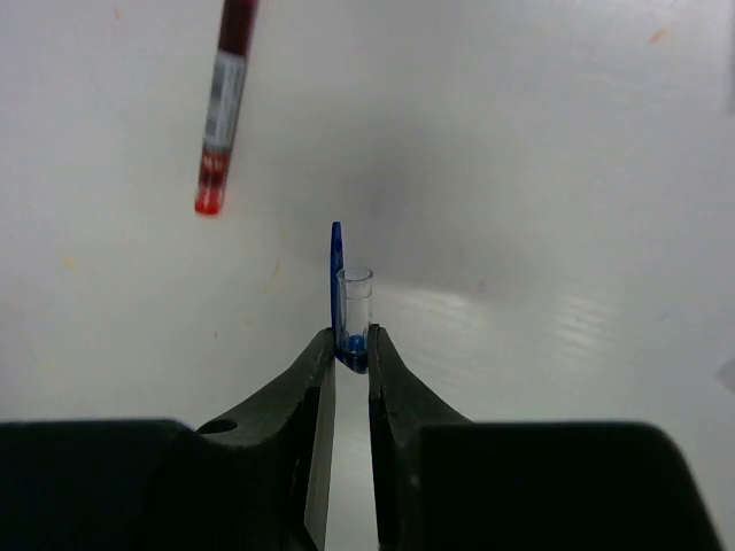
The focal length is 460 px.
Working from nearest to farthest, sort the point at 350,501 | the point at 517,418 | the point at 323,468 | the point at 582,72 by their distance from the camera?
1. the point at 323,468
2. the point at 582,72
3. the point at 517,418
4. the point at 350,501

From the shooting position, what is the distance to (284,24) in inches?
5.77

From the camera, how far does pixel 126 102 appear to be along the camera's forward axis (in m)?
0.168

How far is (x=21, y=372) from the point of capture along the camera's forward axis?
0.783ft

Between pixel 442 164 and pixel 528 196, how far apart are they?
3.1 cm

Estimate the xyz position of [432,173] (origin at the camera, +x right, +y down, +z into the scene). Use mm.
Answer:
(22, -36, 157)

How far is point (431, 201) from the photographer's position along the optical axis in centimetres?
16.1

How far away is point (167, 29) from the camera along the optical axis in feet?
0.506

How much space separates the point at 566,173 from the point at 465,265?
46mm

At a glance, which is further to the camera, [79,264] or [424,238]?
[79,264]

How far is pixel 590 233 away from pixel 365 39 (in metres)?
0.099

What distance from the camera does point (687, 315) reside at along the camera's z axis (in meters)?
0.159

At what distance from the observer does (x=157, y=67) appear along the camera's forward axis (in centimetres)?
16.0

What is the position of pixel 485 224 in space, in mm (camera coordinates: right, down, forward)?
(41, -19, 160)

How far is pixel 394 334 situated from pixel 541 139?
3.57 inches

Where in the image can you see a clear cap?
[356,296]

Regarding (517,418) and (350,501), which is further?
(350,501)

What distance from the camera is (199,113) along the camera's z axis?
6.46 inches
